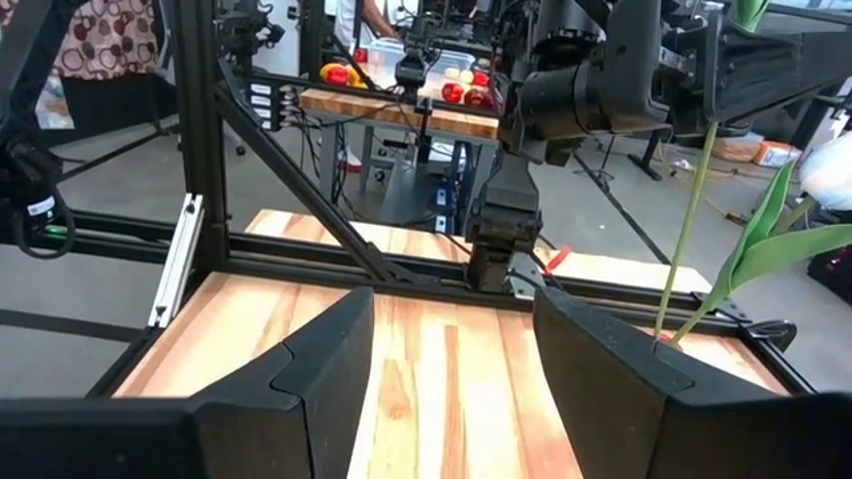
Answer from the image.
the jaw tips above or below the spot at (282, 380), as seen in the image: above
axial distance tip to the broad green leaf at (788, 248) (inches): 5.1
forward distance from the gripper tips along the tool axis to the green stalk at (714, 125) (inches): 7.0
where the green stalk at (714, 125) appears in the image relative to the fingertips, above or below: above
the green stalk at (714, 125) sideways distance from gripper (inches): 6.6 right
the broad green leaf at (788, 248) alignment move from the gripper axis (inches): 7.7 right, 1.4 down
